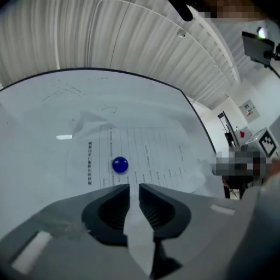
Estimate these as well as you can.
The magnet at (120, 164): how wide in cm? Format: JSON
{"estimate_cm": 3.2}
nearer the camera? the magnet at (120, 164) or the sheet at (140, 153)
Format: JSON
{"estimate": "magnet"}
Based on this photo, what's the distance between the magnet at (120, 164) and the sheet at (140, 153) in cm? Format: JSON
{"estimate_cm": 5.3}
